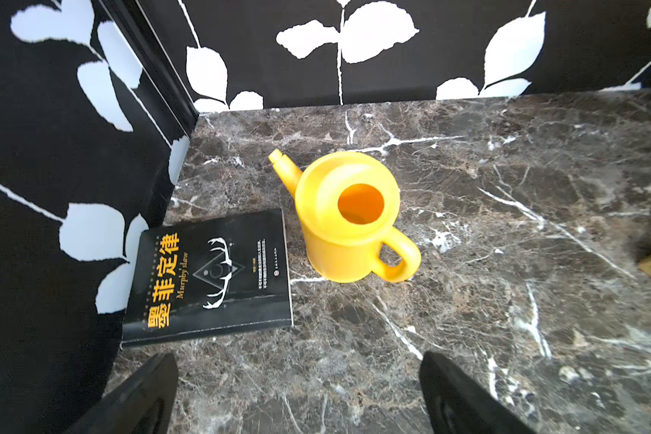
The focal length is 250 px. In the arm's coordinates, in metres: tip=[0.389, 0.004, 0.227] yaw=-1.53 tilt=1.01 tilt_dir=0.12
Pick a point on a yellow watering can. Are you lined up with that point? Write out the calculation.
Yellow watering can: pixel (344, 192)
Spot straight below the gripper: (322, 374)
Gap right in the image ≈ 0.034 m
Gap up in the image ≈ 0.137 m
Image right, in the arm's axes = (cos(yaw), sin(yaw)) = (cos(-1.53), sin(-1.53)) = (0.041, -0.999)
Image up, in the arm's axes = (-sin(yaw), cos(yaw)) = (0.999, 0.041)
Move = gap right * image right + gap up * image up = 0.034 * (0.041, -0.999) + 0.137 * (0.999, 0.041) = (0.138, -0.028) m
New position = tip + move = (0.389, 0.004) + (0.138, -0.028) = (0.527, -0.024) m
Distance to move = sqrt(0.138^2 + (-0.028)^2) = 0.141 m
Lined up (within 0.02 m)? 0.141 >= 0.02, so no
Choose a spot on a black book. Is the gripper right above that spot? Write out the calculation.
Black book: pixel (211, 285)
Spot straight below the gripper: (322, 374)
Gap right in the image ≈ -0.133 m
Gap up in the image ≈ 0.092 m
Image right, in the arm's axes = (cos(yaw), sin(yaw)) = (cos(-1.53), sin(-1.53)) = (0.041, -0.999)
Image up, in the arm's axes = (-sin(yaw), cos(yaw)) = (0.999, 0.041)
Move = gap right * image right + gap up * image up = -0.133 * (0.041, -0.999) + 0.092 * (0.999, 0.041) = (0.086, 0.137) m
New position = tip + move = (0.389, 0.004) + (0.086, 0.137) = (0.475, 0.141) m
Distance to move = sqrt(0.086^2 + 0.137^2) = 0.162 m
Lined up (within 0.02 m)? 0.162 >= 0.02, so no
